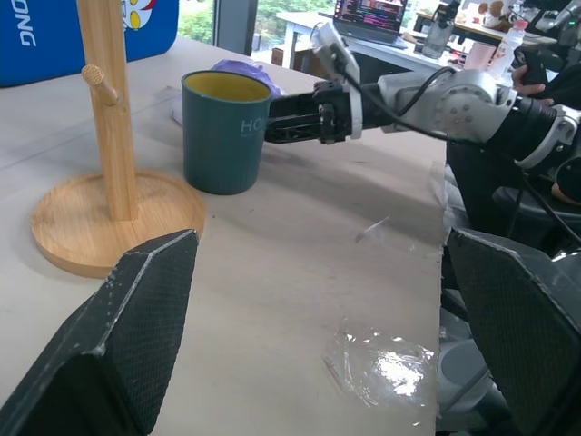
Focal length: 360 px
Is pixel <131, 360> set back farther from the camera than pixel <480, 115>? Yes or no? No
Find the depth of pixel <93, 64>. 0.195 metres
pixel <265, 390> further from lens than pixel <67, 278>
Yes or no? No
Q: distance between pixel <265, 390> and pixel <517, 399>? 0.147 metres
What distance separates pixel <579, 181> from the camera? 0.311 metres
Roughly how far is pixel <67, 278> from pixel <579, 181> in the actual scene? 0.413 metres
